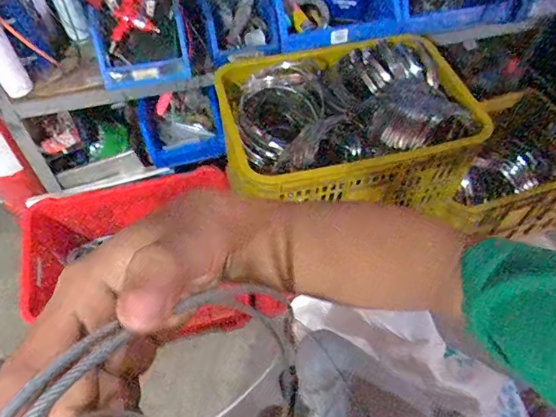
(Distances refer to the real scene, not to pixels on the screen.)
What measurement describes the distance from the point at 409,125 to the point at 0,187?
1.121 m

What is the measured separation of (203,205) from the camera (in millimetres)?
1337

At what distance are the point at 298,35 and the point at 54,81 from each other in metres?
0.608

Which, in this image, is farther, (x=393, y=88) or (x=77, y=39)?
(x=77, y=39)

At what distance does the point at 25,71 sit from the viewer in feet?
3.426

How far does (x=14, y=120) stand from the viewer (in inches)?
43.91

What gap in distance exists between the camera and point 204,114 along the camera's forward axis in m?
1.225

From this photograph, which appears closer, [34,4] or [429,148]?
[429,148]

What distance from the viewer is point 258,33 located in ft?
3.477

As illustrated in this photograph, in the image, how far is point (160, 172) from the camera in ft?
4.218

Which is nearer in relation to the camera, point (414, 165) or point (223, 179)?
point (414, 165)

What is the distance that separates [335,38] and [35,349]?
1080mm

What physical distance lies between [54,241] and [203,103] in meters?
0.545

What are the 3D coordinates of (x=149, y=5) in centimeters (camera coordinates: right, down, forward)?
(-31.2, -49.2, 109.9)

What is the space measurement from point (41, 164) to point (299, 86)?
75.3cm

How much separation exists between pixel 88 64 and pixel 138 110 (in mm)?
169

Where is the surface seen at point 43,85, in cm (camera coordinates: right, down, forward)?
(-57.1, -29.9, 109.1)

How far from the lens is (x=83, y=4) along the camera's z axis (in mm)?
1121

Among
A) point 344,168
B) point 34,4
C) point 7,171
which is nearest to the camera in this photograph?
point 344,168

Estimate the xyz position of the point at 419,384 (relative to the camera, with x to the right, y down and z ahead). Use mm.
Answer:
(308, 382, 956)

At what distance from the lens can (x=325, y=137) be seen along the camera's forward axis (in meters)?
0.946

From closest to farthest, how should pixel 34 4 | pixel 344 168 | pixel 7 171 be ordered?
1. pixel 344 168
2. pixel 34 4
3. pixel 7 171

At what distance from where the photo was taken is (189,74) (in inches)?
43.87
